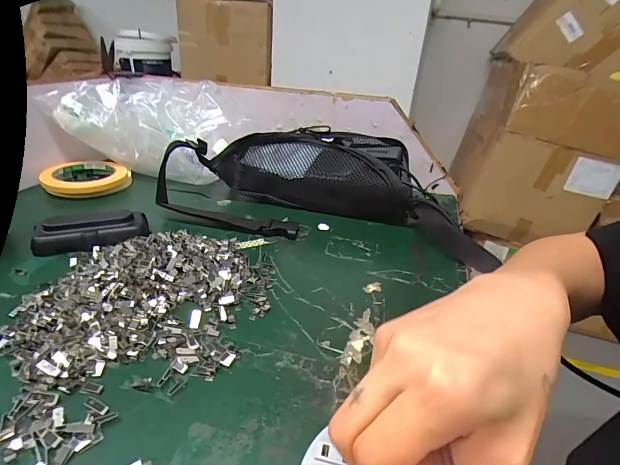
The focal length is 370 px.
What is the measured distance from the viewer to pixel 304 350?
281 millimetres

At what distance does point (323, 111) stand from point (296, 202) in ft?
0.57

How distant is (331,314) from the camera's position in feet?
1.04

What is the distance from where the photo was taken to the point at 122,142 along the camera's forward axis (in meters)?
0.54

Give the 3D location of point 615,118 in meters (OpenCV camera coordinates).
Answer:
(0.940, -0.352, 1.143)

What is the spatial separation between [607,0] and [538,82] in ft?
0.93

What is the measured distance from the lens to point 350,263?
15.36 inches

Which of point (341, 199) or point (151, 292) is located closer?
point (151, 292)

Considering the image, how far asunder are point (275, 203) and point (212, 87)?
18.7cm

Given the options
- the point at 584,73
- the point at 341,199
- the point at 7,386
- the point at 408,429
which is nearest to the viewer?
the point at 408,429

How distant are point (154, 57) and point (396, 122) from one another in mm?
1352

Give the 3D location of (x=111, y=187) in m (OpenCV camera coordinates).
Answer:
(-0.272, -0.061, 0.511)

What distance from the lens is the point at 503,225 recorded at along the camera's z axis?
1.29 m

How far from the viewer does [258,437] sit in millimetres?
217

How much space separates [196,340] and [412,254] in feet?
0.82

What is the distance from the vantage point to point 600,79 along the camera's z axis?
3.731 feet

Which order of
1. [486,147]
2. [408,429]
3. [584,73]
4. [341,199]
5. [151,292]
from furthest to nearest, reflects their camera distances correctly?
[486,147] → [584,73] → [341,199] → [151,292] → [408,429]

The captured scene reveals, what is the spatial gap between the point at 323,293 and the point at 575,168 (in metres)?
1.22

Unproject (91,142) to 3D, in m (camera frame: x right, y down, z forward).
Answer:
(-0.316, -0.130, 0.538)

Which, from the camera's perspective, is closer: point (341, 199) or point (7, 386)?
point (7, 386)

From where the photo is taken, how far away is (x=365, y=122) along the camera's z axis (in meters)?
0.57

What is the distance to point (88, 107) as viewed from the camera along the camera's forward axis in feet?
1.70
